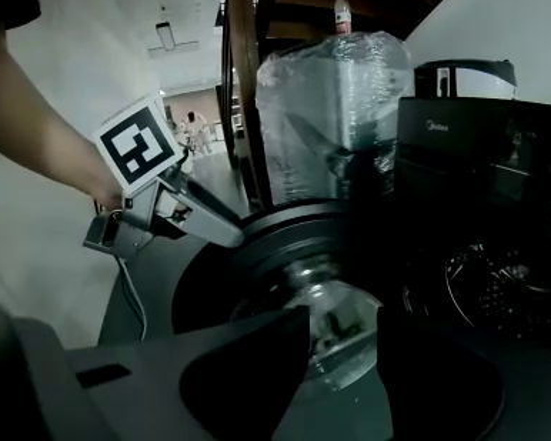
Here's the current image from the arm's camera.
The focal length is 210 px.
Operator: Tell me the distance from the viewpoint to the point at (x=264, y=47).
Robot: Approximately 1.29m
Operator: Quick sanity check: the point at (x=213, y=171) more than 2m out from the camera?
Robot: Yes
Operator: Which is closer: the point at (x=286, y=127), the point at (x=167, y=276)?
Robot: The point at (x=286, y=127)
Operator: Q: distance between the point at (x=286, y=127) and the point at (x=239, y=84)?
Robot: Approximately 0.81m
